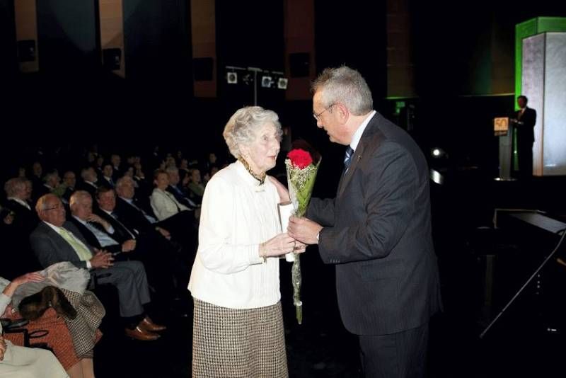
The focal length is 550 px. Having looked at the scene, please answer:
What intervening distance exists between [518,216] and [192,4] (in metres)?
11.3

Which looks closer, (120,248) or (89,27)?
(120,248)

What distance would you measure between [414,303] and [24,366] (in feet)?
6.00

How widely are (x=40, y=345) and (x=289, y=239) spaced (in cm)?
170

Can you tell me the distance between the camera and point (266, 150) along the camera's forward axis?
2.21 metres

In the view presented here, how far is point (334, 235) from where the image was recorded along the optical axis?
205 cm

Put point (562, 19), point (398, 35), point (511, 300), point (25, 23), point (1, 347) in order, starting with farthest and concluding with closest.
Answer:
1. point (398, 35)
2. point (25, 23)
3. point (562, 19)
4. point (511, 300)
5. point (1, 347)

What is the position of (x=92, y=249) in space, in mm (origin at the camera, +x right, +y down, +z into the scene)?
(-1613, 512, 4625)

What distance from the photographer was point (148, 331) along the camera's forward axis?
15.2 ft

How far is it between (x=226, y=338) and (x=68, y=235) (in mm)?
2615

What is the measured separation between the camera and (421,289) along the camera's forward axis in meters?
2.12

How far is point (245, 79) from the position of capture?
13.8m

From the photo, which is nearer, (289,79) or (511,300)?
(511,300)

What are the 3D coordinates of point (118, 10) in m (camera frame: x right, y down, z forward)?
(-4.03, -4.36, 13.38)

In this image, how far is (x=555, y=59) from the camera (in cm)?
977

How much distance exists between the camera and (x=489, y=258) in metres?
4.86

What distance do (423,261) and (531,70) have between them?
944 centimetres

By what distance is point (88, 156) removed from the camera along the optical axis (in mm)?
11930

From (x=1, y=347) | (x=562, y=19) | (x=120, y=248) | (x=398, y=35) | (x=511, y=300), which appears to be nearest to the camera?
(x=1, y=347)

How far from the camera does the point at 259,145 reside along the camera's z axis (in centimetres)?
220

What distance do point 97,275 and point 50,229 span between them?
53 cm

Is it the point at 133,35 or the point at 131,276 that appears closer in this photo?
the point at 131,276

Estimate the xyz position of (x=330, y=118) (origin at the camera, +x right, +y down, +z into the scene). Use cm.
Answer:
(19, -28, 220)
